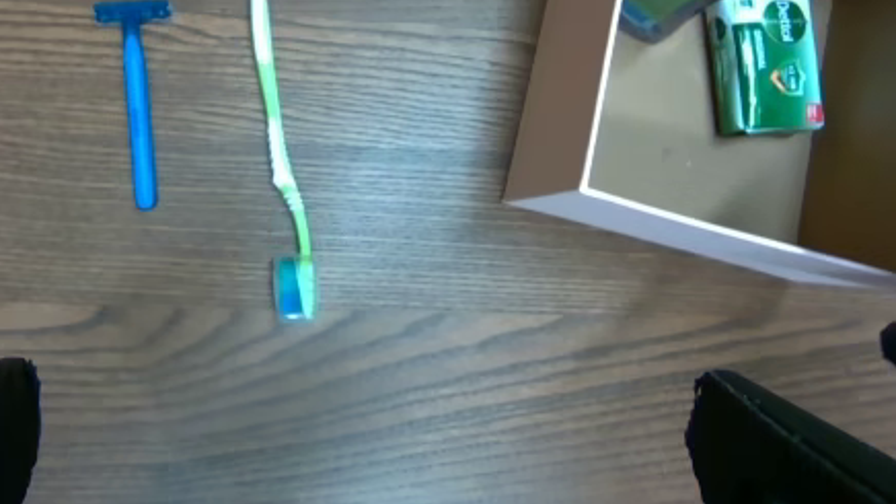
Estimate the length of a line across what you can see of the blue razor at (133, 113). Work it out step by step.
Actual size ≈ 9.6 cm
Edges: (133, 1), (133, 175)
Size in the image = 175 - 1 = 174 px
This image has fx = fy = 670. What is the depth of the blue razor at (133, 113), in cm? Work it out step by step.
Distance from the camera = focal length × actual size / size in the image = 670 × 9.6 / 174 = 37.0 cm
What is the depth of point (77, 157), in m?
0.36
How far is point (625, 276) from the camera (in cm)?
38.7
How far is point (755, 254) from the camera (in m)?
0.33
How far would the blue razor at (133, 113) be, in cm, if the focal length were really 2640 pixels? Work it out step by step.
Distance from the camera = focal length × actual size / size in the image = 2640 × 9.6 / 174 = 145.7 cm
